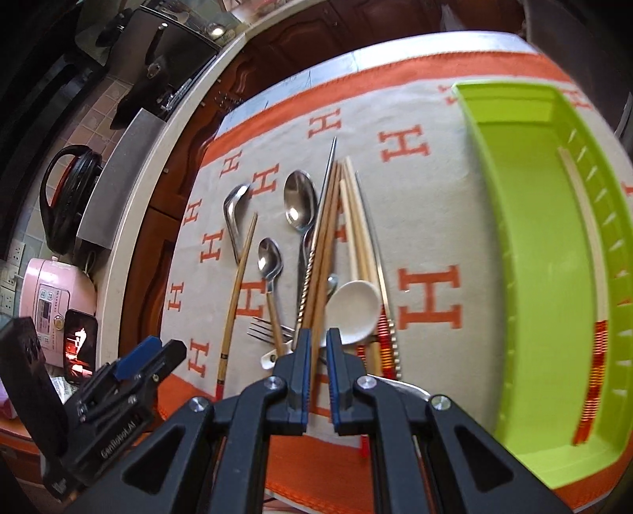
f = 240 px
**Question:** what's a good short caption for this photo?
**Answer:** gripper over utensils on a table

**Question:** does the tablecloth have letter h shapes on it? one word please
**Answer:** yes

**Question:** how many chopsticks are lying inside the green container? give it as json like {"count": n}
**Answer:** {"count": 1}

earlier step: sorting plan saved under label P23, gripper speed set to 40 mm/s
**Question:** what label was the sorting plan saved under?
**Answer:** label P23

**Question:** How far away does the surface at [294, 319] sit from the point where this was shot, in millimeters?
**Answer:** Roughly 211 millimetres from the viewpoint.

